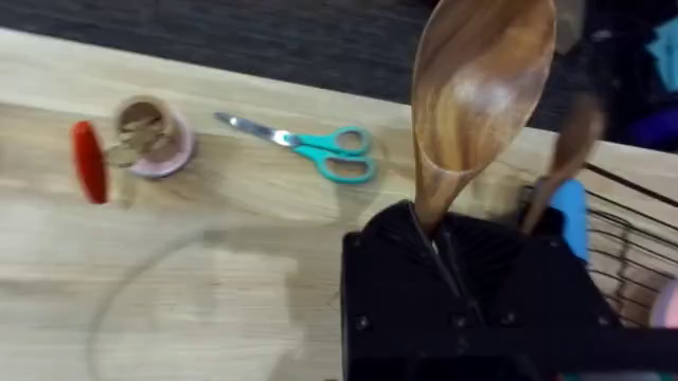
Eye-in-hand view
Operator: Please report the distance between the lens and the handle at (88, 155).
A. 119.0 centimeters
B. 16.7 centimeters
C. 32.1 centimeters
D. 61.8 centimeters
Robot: C.
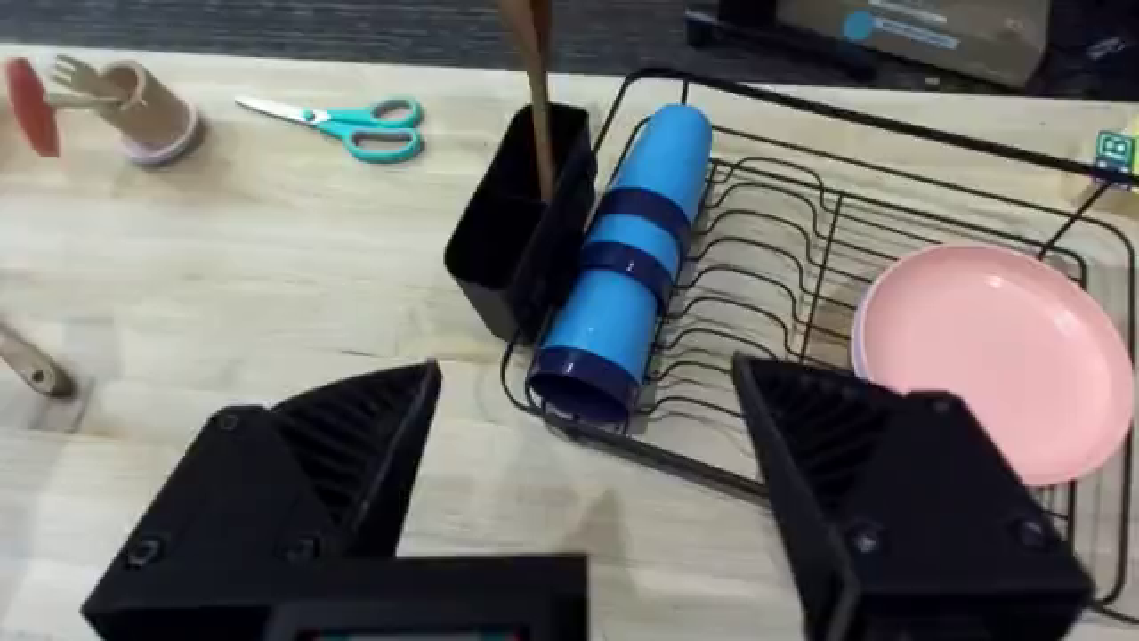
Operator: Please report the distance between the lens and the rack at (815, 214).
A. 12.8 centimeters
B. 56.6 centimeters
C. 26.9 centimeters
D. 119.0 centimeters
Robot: B.
